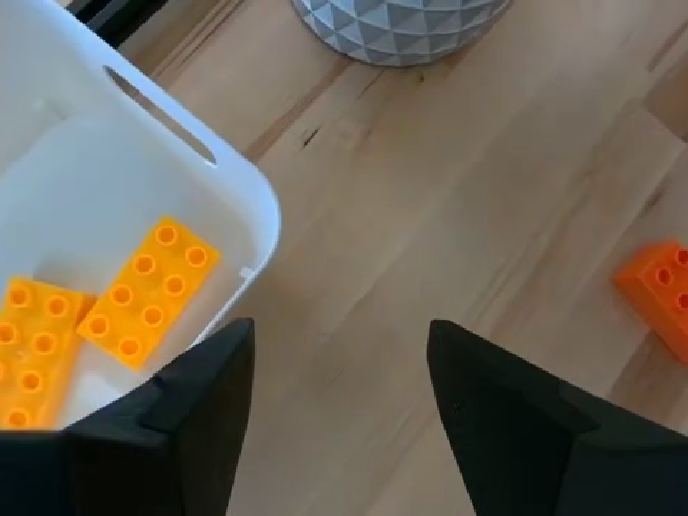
Operator: How far away does the red-orange block at <687, 303> sit from the point where this was shot?
a) 546 millimeters
b) 253 millimeters
c) 1180 millimeters
Robot: b) 253 millimeters
Operator: How far away does the white bin at <191, 159> sit from the point where this was shot?
a) 53 millimeters
b) 204 millimeters
c) 104 millimeters
d) 27 millimeters
Robot: b) 204 millimeters
Operator: How far away does the spot at <136, 221> sit from the point where this was shot?
a) 116 millimeters
b) 222 millimeters
Robot: b) 222 millimeters
Operator: How far away does the spot at <221, 177> sit from the point where this was shot?
a) 191 millimeters
b) 94 millimeters
Robot: a) 191 millimeters
